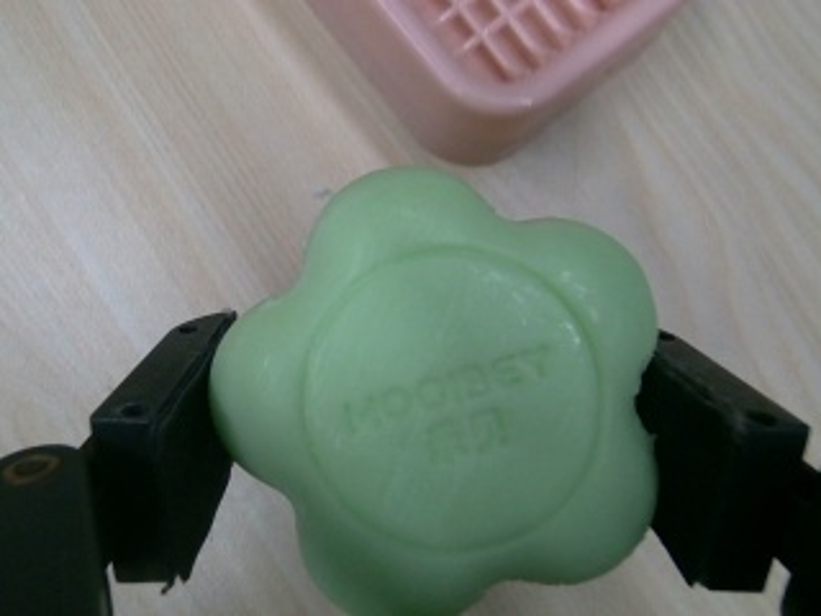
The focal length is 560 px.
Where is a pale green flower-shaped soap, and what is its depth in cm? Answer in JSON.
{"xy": [424, 383], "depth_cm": 6.8}
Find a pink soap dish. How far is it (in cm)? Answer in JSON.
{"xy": [424, 57], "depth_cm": 13.0}
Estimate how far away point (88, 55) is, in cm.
15.9
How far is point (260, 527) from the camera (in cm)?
15.5
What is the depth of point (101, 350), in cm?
15.5
